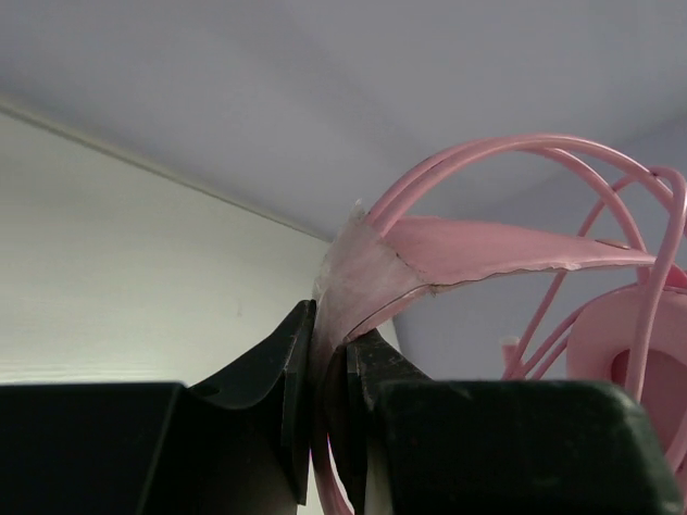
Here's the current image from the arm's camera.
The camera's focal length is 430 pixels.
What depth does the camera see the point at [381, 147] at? 26.7 inches
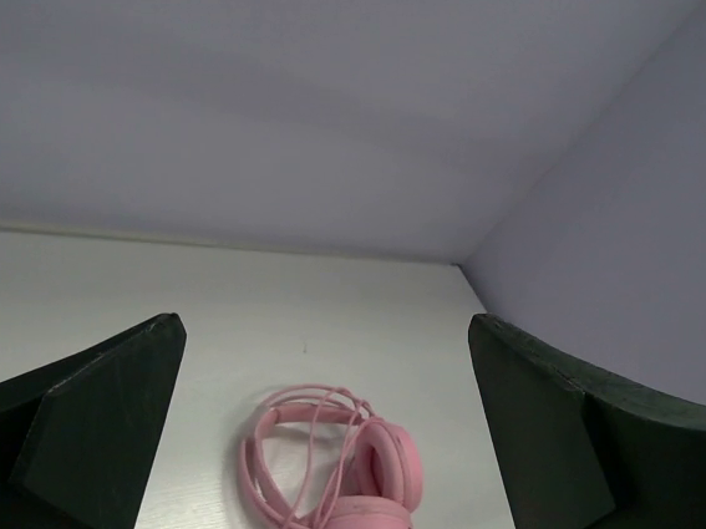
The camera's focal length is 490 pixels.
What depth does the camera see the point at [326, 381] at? 26.5 inches
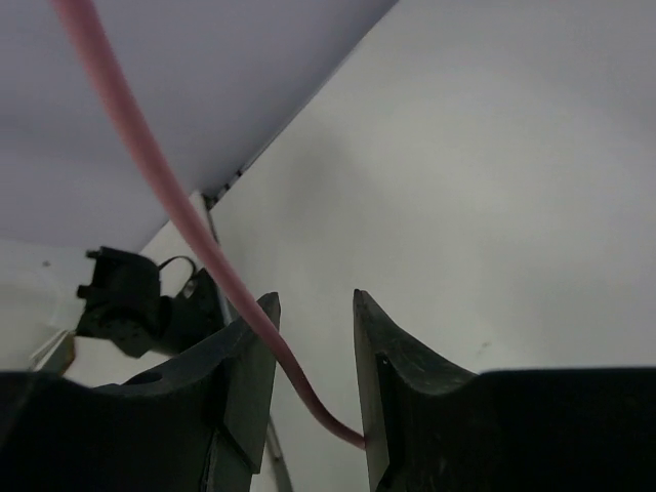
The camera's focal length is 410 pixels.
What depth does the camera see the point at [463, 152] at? 14.0 inches
